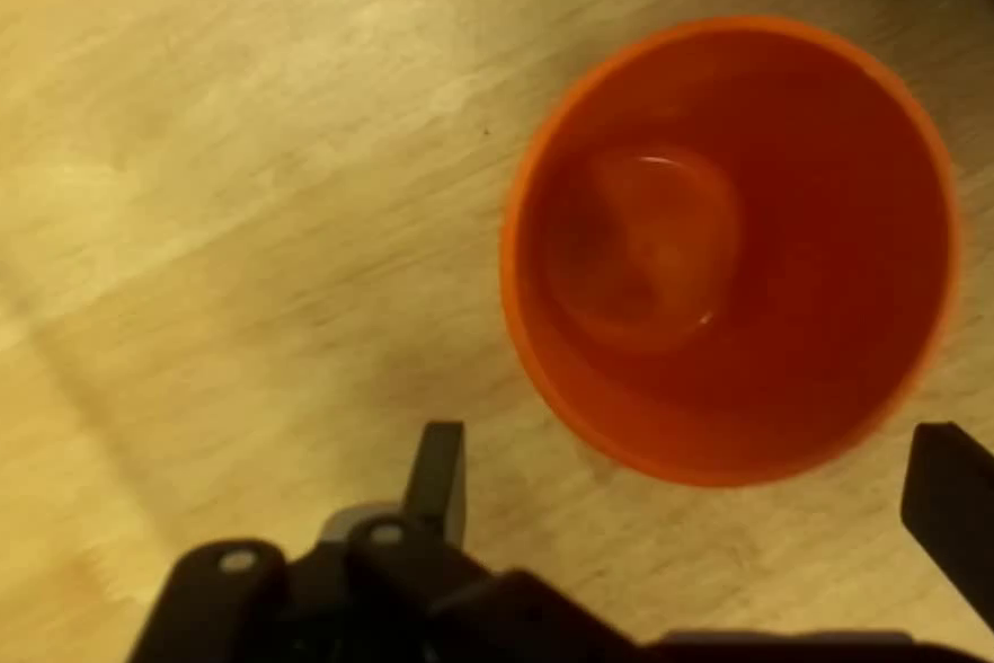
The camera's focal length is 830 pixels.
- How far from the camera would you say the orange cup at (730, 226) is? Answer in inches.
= 8.5
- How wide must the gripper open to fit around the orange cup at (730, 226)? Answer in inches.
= 3.0
